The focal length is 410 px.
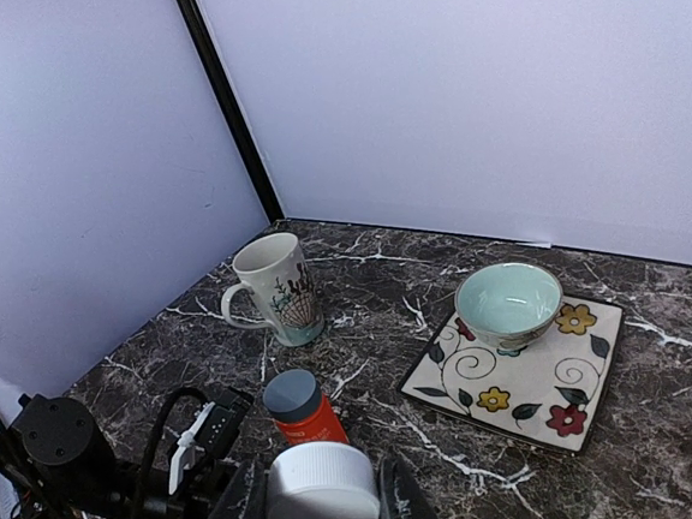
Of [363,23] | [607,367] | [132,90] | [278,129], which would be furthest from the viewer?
[278,129]

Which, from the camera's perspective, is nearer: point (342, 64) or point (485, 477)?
point (485, 477)

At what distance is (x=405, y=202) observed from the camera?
0.758 m

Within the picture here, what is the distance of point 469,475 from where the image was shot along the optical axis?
33.3 cm

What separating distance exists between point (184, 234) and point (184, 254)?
0.140 feet

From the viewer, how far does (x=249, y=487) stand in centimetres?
7.7

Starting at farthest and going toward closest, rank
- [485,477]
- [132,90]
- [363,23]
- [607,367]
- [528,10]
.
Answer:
1. [132,90]
2. [363,23]
3. [528,10]
4. [607,367]
5. [485,477]

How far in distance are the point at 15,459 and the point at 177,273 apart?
64.1cm

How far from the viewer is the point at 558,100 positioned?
1.576 feet

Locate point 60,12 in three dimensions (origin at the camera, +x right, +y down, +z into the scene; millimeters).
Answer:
(-538, -483, 558)

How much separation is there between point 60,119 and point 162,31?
29.8 cm

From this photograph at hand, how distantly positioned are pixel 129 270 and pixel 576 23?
0.876m

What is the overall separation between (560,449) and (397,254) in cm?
43.8

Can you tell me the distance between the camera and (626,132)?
440mm

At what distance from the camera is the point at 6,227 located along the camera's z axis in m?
0.558

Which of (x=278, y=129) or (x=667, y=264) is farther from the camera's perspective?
(x=278, y=129)

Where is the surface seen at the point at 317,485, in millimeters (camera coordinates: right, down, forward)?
(-6, 49, 79)

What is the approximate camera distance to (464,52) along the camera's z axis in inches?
20.61

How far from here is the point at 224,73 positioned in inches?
33.25

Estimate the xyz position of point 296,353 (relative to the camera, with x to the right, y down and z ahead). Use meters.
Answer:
(-0.068, 0.129, 0.553)

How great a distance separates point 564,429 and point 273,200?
2.739ft

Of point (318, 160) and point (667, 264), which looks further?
point (318, 160)

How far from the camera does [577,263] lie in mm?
528
